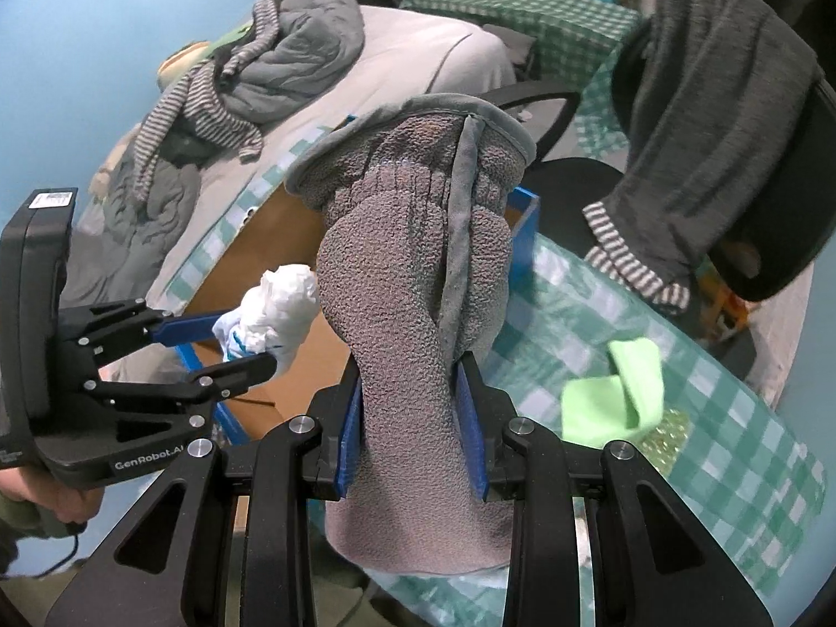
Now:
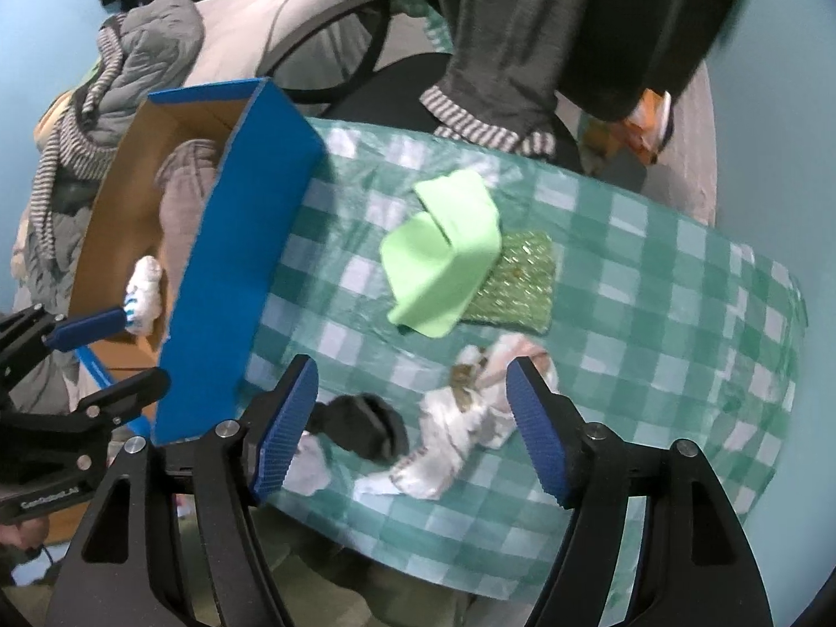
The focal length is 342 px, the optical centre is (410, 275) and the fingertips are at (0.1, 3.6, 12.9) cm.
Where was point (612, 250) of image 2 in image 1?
[721, 435]
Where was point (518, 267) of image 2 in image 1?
[662, 438]
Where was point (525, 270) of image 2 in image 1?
[666, 441]
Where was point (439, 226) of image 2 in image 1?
[627, 393]
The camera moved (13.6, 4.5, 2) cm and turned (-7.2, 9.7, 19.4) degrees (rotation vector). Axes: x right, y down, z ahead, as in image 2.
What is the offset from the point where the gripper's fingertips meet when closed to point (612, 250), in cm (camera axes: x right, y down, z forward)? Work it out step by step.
Same point in image 1: (721, 435)
Lens distortion: too large to triangulate
Depth ~ 24.6 cm
Right of the camera ~ 16.6 cm
Down from the camera ~ -2.1 cm
Offset = (right, down, depth) - fingertips = (16.6, -2.1, 24.6) - (0.1, 3.6, 12.9) = (16.5, -5.7, 11.7) cm
Would the fingertips close on that exact spot? no
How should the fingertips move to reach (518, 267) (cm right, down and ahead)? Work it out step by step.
Same point in image 1: (662, 438)
Lens distortion: too large to triangulate
Depth ~ 24.8 cm
Right of the camera ~ 8.1 cm
Down from the camera ~ -0.6 cm
Offset = (right, down, depth) - fingertips = (8.1, -0.6, 24.8) - (0.1, 3.6, 12.9) = (8.0, -4.2, 11.9) cm
Would the fingertips close on that exact spot? no
